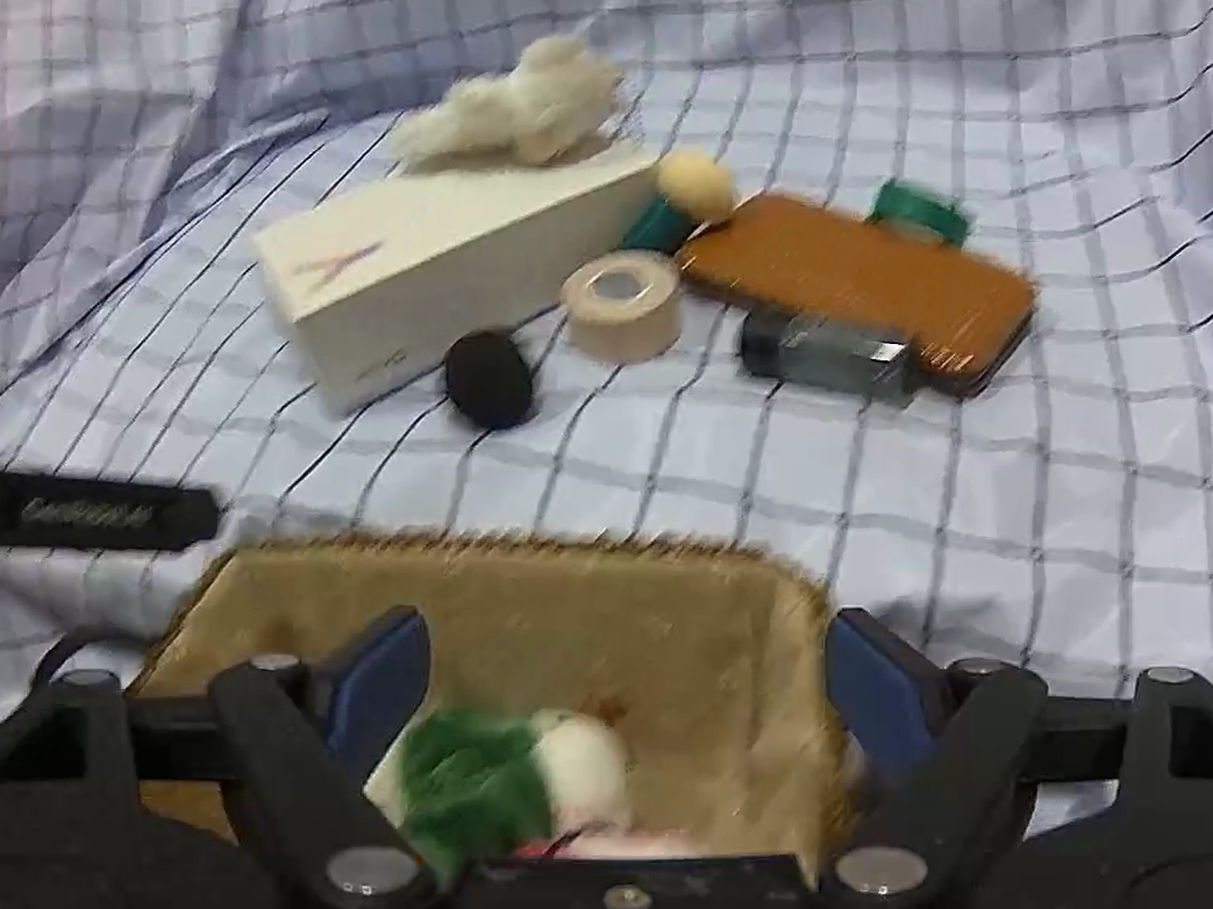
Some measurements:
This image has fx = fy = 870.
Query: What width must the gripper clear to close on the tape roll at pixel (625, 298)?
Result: Approximately 4.6 cm
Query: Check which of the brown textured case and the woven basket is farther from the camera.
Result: The brown textured case
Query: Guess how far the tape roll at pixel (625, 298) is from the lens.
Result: Approximately 37.6 cm
